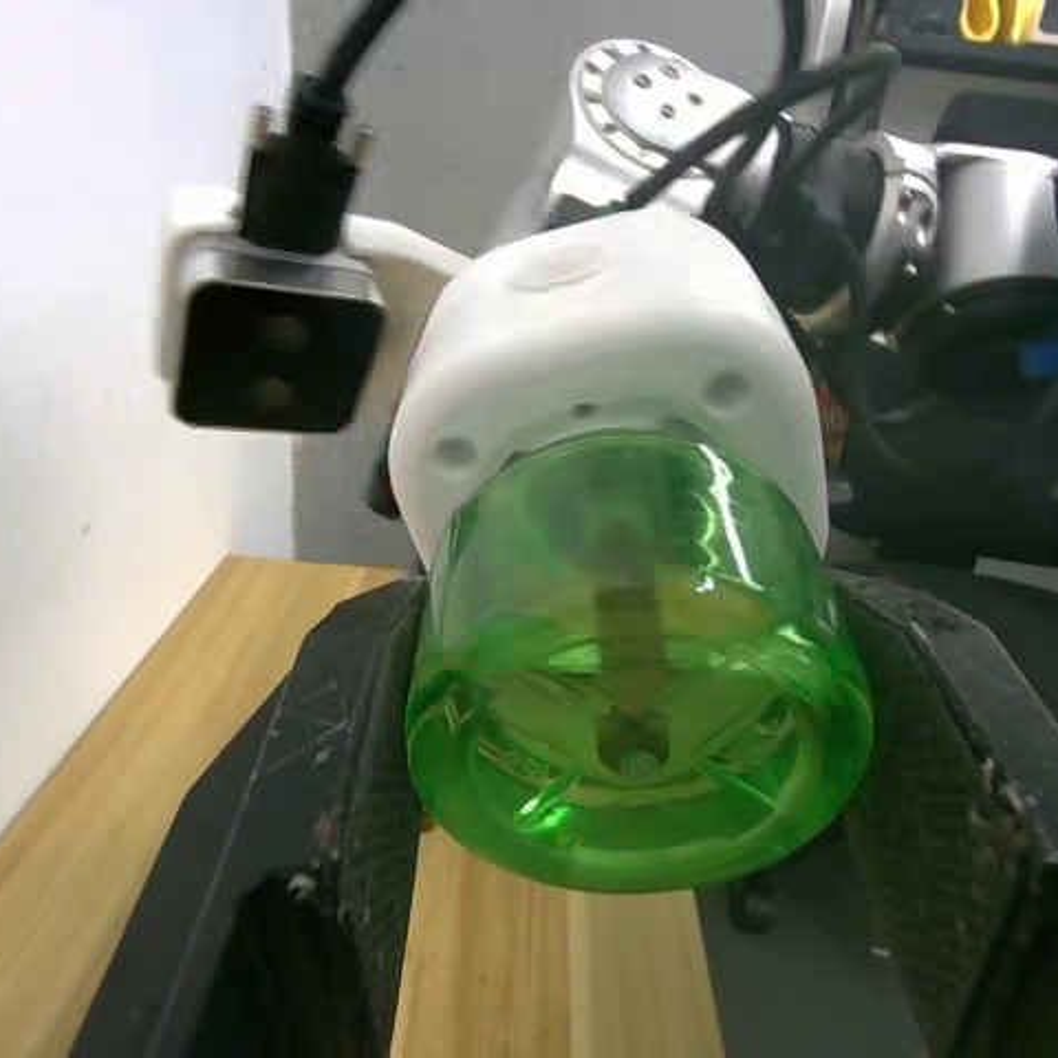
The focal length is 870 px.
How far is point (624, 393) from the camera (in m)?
0.097
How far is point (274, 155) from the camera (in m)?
0.163
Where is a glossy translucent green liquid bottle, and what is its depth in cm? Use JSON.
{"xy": [640, 710], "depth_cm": 7.6}
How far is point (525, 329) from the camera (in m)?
0.096
